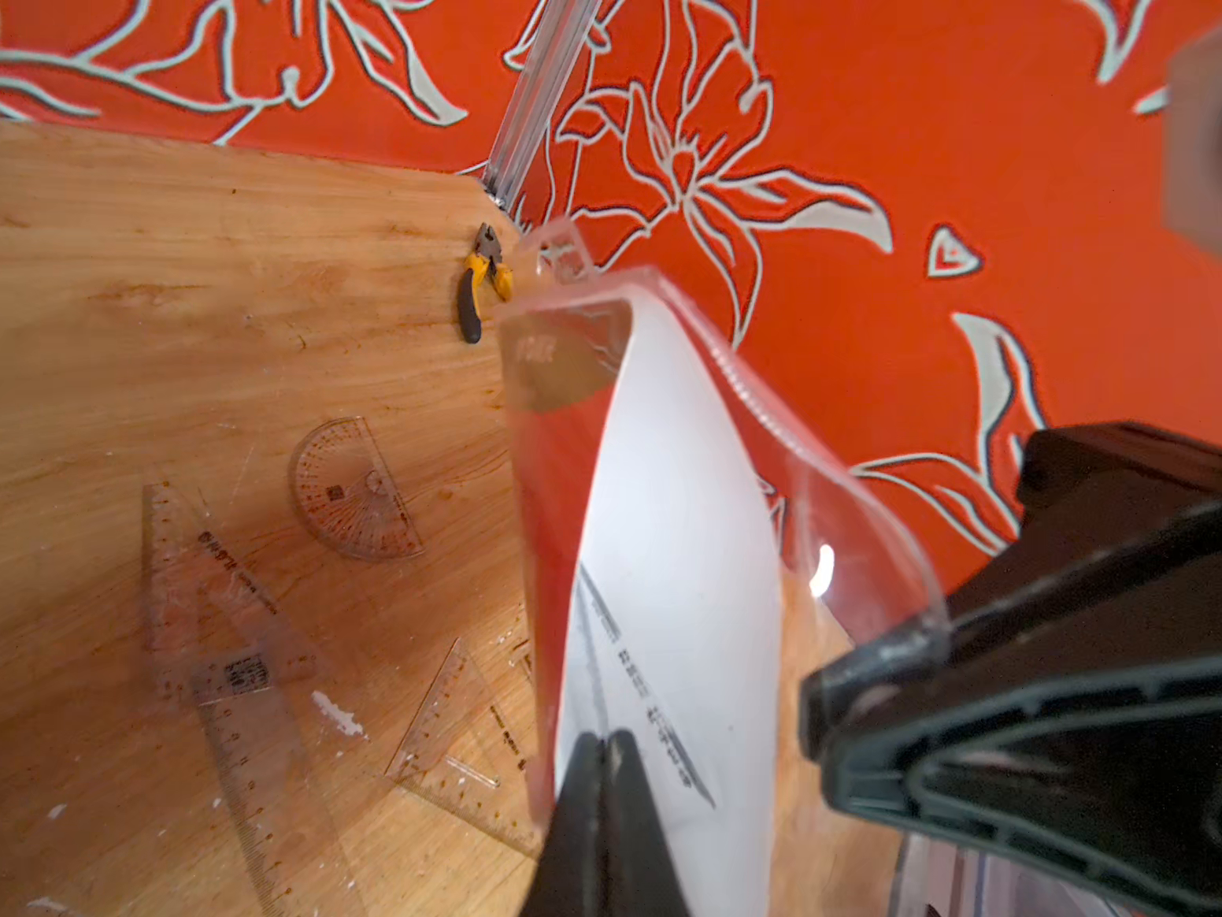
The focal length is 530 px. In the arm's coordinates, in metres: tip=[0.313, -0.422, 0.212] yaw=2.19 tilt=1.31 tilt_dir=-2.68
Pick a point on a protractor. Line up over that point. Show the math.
Protractor: pixel (353, 492)
Going straight down, the gripper lands at: (358, 912)
Offset right in the picture: about -0.062 m
Offset up in the picture: about 0.180 m
Picture right, in the arm's axes = (cos(yaw), sin(yaw)) = (cos(2.19), sin(2.19)) = (-0.580, 0.814)
Picture up, in the arm's axes = (-sin(yaw), cos(yaw)) = (-0.814, -0.580)
Move = offset right * picture right + offset up * picture up = -0.062 * (-0.580, 0.814) + 0.180 * (-0.814, -0.580) = (-0.111, -0.155) m
New position = tip + move = (0.313, -0.422) + (-0.111, -0.155) = (0.202, -0.577) m
Length of the move = sqrt((-0.111)^2 + (-0.155)^2) = 0.191 m
Lined up before moving (within 0.02 m)? 0.191 >= 0.02, so no
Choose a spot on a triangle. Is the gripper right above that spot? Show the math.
Triangle: pixel (198, 588)
Going straight down, the gripper lands at: (358, 912)
Offset right in the picture: about -0.106 m
Offset up in the picture: about 0.104 m
Picture right, in the arm's axes = (cos(yaw), sin(yaw)) = (cos(2.19), sin(2.19)) = (-0.580, 0.814)
Picture up, in the arm's axes = (-sin(yaw), cos(yaw)) = (-0.814, -0.580)
Move = offset right * picture right + offset up * picture up = -0.106 * (-0.580, 0.814) + 0.104 * (-0.814, -0.580) = (-0.023, -0.147) m
New position = tip + move = (0.313, -0.422) + (-0.023, -0.147) = (0.290, -0.569) m
Length of the move = sqrt((-0.023)^2 + (-0.147)^2) = 0.149 m
Lined up (within 0.02 m)? 0.149 >= 0.02, so no
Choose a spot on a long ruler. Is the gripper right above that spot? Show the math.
Long ruler: pixel (272, 818)
Going straight down, the gripper lands at: (358, 912)
Offset right in the picture: about -0.042 m
Offset up in the picture: about 0.025 m
Picture right, in the arm's axes = (cos(yaw), sin(yaw)) = (cos(2.19), sin(2.19)) = (-0.580, 0.814)
Picture up, in the arm's axes = (-sin(yaw), cos(yaw)) = (-0.814, -0.580)
Move = offset right * picture right + offset up * picture up = -0.042 * (-0.580, 0.814) + 0.025 * (-0.814, -0.580) = (0.004, -0.049) m
New position = tip + move = (0.313, -0.422) + (0.004, -0.049) = (0.317, -0.471) m
Length of the move = sqrt(0.004^2 + (-0.049)^2) = 0.049 m
Lined up (within 0.02 m)? 0.049 >= 0.02, so no
